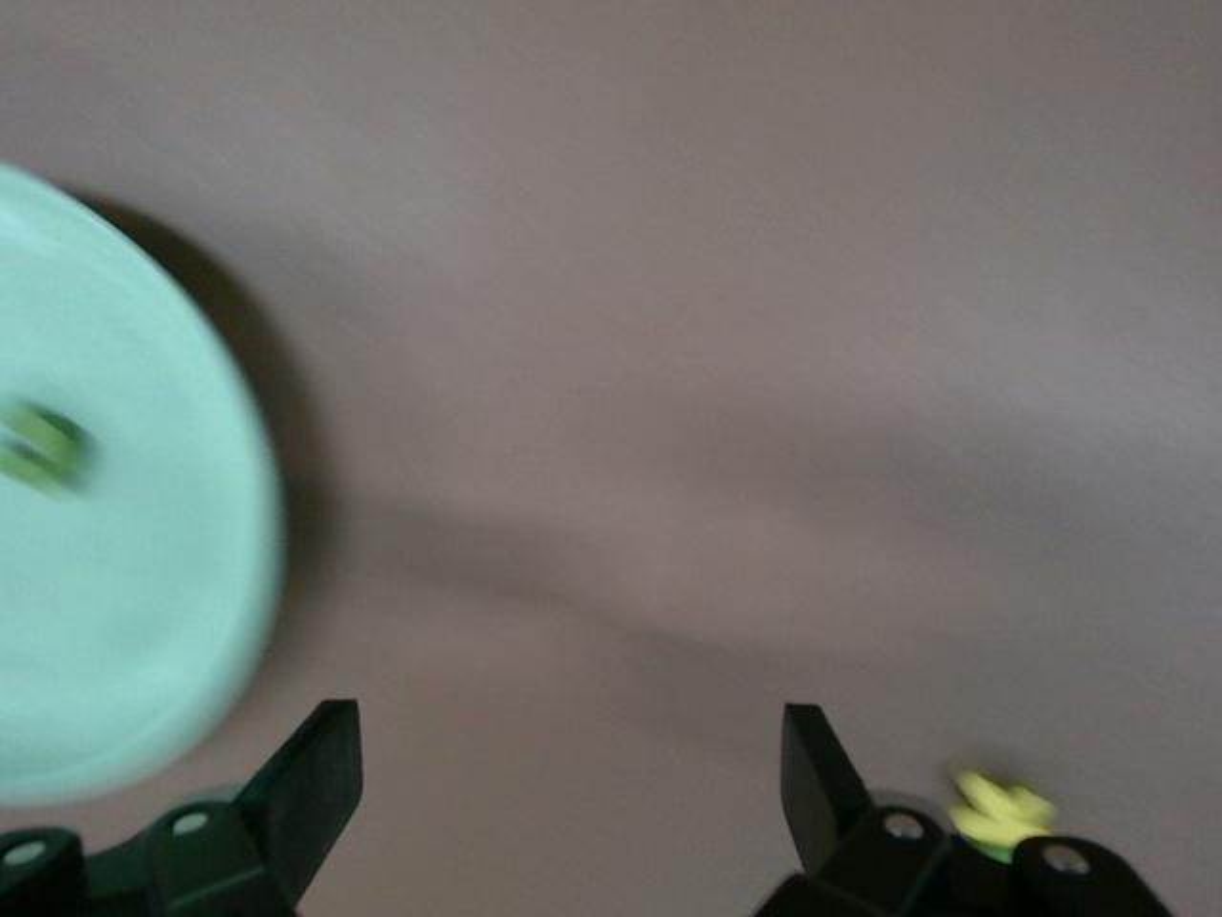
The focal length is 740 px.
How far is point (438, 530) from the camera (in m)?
0.242
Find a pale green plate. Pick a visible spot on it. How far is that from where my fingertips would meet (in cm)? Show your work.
Where the fingertips would meet: pixel (570, 746), depth ≈ 16.4 cm
Pale green plate: pixel (142, 568), depth ≈ 24.1 cm
Ahead = object depth − fingertip depth = 24.1 − 16.4 = 7.7 cm
Right of the fingertips ≈ -14.6 cm
Down from the fingertips ≈ -2.9 cm
Distance = √(ahead² + right² + down²) = √(7.7² + (-14.6)² + (-2.9)²) = 16.8 cm
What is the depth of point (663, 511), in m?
0.238
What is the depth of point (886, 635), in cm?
24.4
